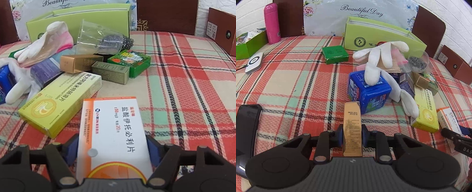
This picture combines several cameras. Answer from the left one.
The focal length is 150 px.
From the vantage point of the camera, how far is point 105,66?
0.248m

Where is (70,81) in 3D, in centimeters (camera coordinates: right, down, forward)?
(-7.2, -2.2, 22.3)

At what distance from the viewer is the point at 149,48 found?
1.163 feet

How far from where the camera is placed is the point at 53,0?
1.390ft

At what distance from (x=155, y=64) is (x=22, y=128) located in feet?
0.856

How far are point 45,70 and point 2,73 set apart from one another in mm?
80

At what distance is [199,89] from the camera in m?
0.234

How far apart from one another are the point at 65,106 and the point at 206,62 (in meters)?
0.312

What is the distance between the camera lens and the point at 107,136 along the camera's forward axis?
0.131 meters

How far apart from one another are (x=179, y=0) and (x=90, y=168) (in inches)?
20.38

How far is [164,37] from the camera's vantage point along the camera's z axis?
1.337 ft

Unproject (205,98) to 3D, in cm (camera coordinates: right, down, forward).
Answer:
(14.2, 0.3, 21.7)

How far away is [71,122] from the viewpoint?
18.6 cm

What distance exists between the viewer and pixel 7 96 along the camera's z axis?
17.0 cm

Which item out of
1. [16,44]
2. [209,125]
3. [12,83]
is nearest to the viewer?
[209,125]

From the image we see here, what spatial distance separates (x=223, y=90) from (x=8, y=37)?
78.6cm

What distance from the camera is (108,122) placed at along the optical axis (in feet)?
0.472

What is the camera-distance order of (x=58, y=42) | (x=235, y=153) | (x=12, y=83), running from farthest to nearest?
(x=58, y=42) → (x=12, y=83) → (x=235, y=153)

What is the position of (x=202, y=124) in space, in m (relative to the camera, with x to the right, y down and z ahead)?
(0.112, 0.037, 0.177)

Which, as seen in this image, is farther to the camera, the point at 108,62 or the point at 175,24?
the point at 175,24

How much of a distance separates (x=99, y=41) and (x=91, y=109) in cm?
16.1

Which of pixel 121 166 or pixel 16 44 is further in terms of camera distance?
pixel 16 44

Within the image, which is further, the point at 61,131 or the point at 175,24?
the point at 175,24
